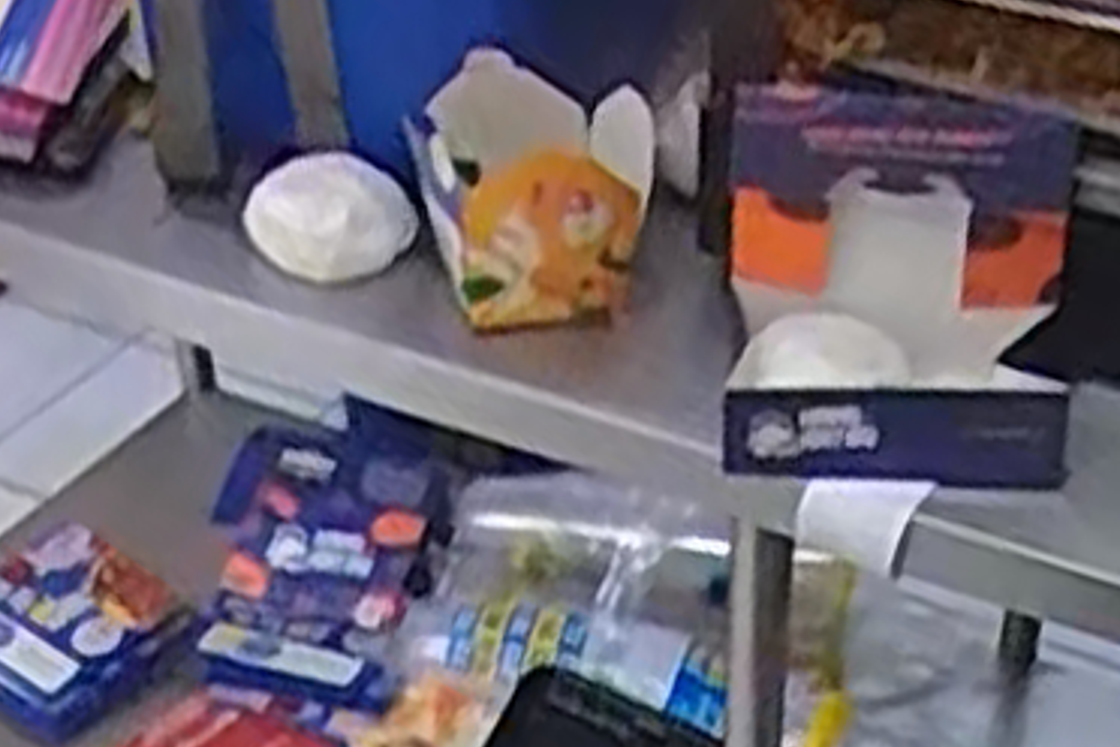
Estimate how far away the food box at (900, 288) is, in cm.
107.1
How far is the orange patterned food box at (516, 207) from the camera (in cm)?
115.5
